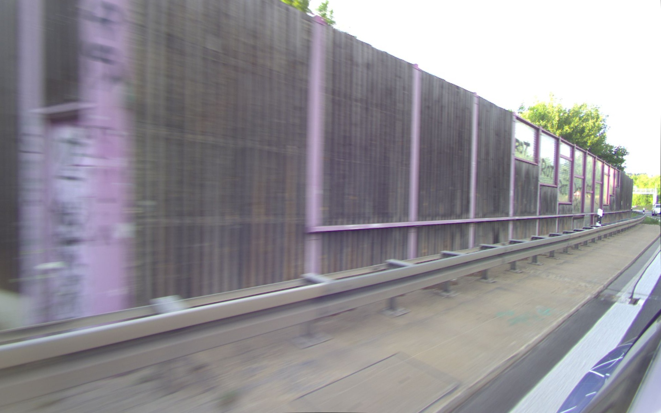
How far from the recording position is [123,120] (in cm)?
263

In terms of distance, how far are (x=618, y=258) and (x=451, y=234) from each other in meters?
6.07

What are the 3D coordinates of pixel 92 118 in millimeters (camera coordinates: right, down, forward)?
(-1751, -604, 2562)

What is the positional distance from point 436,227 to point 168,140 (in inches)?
173

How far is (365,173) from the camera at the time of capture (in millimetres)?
4518

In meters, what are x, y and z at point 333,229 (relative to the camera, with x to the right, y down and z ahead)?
(0.09, 0.31, 4.15)

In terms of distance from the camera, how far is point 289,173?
12.3 ft

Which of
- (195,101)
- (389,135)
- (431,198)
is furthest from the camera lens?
(431,198)

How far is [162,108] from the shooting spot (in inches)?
110

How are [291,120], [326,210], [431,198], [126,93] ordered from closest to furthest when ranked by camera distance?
[126,93]
[291,120]
[326,210]
[431,198]

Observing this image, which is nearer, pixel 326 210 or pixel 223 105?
pixel 223 105

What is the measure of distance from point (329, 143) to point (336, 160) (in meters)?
0.23

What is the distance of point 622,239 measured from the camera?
1309 cm

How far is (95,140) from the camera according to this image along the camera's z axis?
2579mm

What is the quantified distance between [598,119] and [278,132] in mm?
27043

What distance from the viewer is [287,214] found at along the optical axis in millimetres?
3723

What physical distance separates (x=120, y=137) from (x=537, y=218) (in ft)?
32.2

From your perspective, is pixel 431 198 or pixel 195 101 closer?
pixel 195 101

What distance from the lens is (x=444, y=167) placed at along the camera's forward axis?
584 cm

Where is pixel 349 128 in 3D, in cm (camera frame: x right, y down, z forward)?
(30, -90, 435)

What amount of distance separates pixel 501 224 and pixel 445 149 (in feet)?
9.15

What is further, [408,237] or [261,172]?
[408,237]

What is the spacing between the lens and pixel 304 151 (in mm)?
3862
